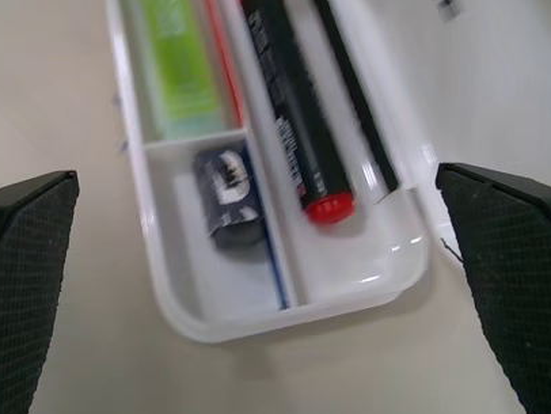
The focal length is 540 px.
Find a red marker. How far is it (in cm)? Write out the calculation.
Pixel: (316, 167)
Edge pixels: (268, 87), (309, 73)
Apparent size = sqrt((309 - 268)**2 + (87 - 73)**2) = 43 px
True size ~ 1.5 cm
Depth = focal length * true size / apparent size = 540 * 1.5 / 43 = 18.8 cm
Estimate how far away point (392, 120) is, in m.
0.188
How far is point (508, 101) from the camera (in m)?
0.135
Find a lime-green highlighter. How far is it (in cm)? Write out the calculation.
Pixel: (186, 105)
Edge pixels: (131, 27), (194, 12)
Apparent size = sqrt((194 - 131)**2 + (27 - 12)**2) = 65 px
True size ~ 2.4 cm
Depth = focal length * true size / apparent size = 540 * 2.4 / 65 = 19.9 cm
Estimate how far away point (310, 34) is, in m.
0.213
